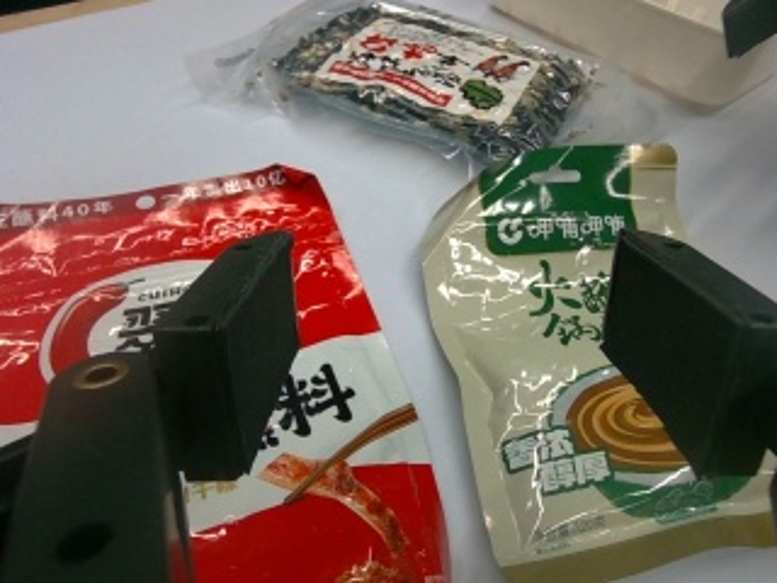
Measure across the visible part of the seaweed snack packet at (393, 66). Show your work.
Real span ≈ 20.7 cm
Edges: (264, 31), (566, 114)
Apparent span = √((566 - 264)² + (114 - 31)²) = 313 px
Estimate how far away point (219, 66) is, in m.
0.331
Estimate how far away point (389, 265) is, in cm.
23.9
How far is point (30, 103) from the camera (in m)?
0.297
